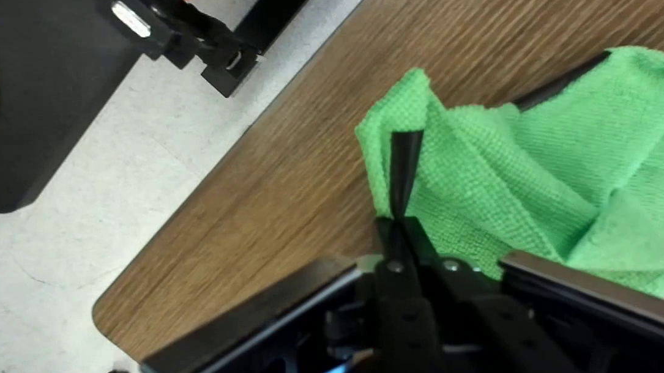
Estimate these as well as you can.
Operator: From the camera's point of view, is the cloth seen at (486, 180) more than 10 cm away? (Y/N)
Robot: Y
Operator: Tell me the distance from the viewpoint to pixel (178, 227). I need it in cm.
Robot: 26.2 cm
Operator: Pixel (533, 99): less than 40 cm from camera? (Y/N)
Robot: Y
